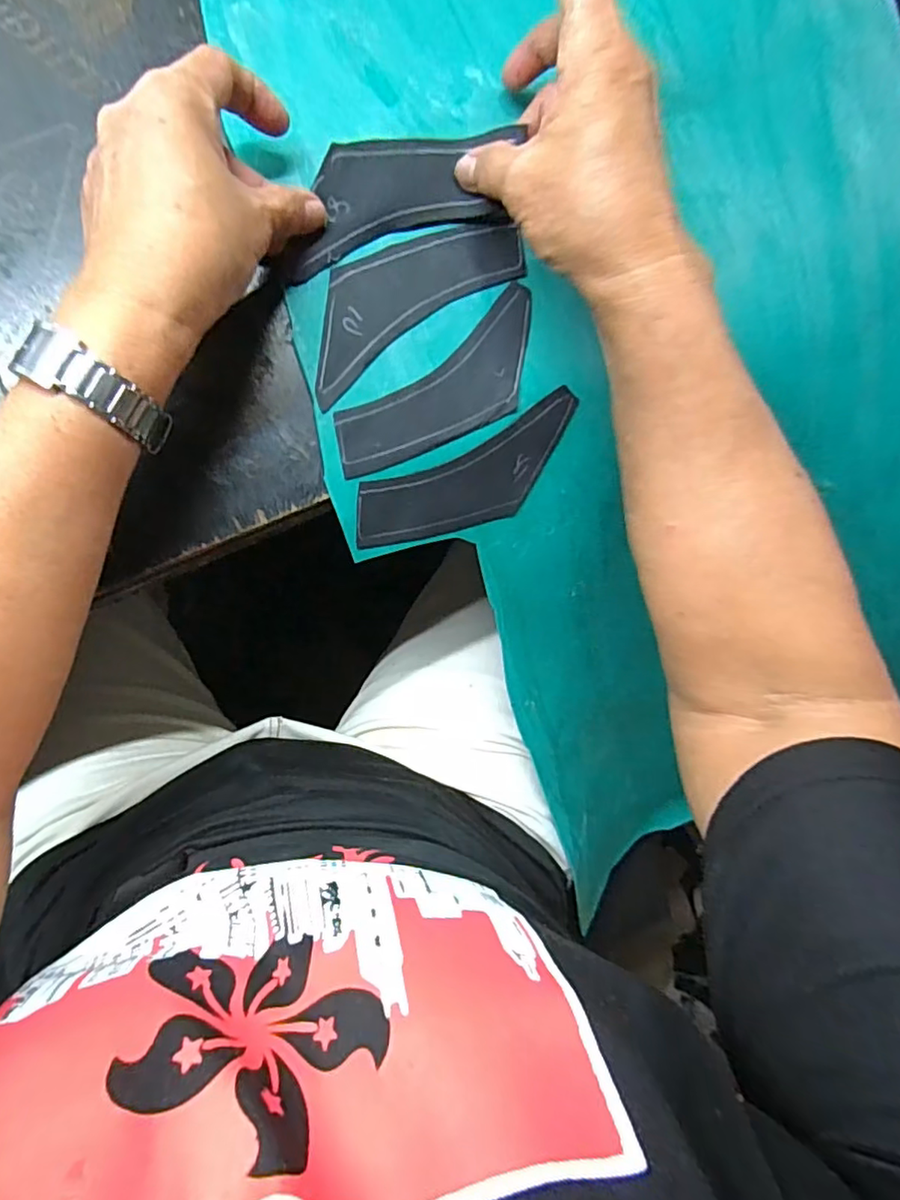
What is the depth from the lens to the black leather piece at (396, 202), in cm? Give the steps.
Opposite edges: (267, 277), (524, 129)
Real span parallel to the image plane ~ 15.2 cm
Span in the image = sqrt((524 - 267)**2 + (277 - 129)**2) = 297 px
Focal length ~ 590 px
Depth = focal length * real span / span in the image = 590 * 15.2 / 297 = 30.2 cm
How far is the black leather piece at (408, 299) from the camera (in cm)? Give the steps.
Opposite edges: (316, 376), (518, 235)
Real span parallel to the image plane ~ 12.8 cm
Span in the image = sqrt((518 - 316)**2 + (376 - 235)**2) = 246 px
Depth = focal length * real span / span in the image = 590 * 12.8 / 246 = 30.7 cm
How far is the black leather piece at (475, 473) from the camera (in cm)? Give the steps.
Opposite edges: (356, 518), (574, 413)
Real span parallel to the image plane ~ 13.3 cm
Span in the image = sqrt((574 - 356)**2 + (518 - 413)**2) = 242 px
Depth = focal length * real span / span in the image = 590 * 13.3 / 242 = 32.4 cm
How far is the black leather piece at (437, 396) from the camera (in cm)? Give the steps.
Opposite edges: (342, 469), (528, 331)
Real span parallel to the image plane ~ 12.2 cm
Span in the image = sqrt((528 - 342)**2 + (469 - 331)**2) = 232 px
Depth = focal length * real span / span in the image = 590 * 12.2 / 232 = 31.0 cm
